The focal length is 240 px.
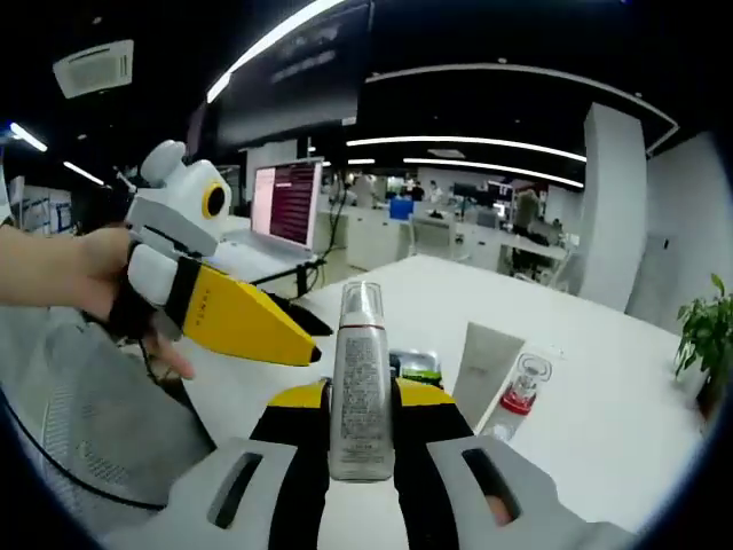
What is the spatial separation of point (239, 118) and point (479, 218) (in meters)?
4.21

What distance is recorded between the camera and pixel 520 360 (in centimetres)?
18.8

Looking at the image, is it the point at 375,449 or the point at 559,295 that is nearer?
the point at 375,449

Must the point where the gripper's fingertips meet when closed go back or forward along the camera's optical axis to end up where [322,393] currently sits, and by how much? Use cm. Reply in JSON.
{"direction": "back", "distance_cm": 3.2}

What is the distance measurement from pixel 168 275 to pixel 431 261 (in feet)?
3.78

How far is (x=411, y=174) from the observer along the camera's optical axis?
5.36 meters

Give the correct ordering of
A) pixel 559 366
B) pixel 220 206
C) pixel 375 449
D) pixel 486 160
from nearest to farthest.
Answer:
pixel 375 449 → pixel 220 206 → pixel 559 366 → pixel 486 160

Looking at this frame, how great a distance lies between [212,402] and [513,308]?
83.3 centimetres

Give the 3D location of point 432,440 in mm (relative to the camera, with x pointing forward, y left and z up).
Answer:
(63, -23, -53)

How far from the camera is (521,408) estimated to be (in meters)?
0.17

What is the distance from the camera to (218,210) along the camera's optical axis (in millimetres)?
157

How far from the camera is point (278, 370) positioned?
1.296ft

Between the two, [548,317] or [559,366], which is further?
[548,317]

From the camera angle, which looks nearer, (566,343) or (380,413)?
(380,413)

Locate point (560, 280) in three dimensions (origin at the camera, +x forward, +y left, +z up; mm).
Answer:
(1333, -1444, -28)

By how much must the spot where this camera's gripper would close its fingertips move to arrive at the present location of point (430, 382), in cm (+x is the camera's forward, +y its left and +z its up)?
(25.8, -10.8, -13.0)

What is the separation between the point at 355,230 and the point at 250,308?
307.1 centimetres

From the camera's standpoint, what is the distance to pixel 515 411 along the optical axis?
175 millimetres

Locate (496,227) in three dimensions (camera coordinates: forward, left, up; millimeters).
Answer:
(3855, -2428, 885)

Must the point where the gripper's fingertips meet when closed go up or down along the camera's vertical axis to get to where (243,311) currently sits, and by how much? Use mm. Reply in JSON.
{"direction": "up", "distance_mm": 39}

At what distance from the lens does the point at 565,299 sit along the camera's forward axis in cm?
76.2

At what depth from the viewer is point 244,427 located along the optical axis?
0.866 feet

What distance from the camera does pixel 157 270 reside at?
0.10 meters

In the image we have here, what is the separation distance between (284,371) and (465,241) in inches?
91.86

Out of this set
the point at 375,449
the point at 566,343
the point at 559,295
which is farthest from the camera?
the point at 559,295

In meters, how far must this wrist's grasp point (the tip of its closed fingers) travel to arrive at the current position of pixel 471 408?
0.17

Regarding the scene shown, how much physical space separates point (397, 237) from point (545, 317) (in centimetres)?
212.9
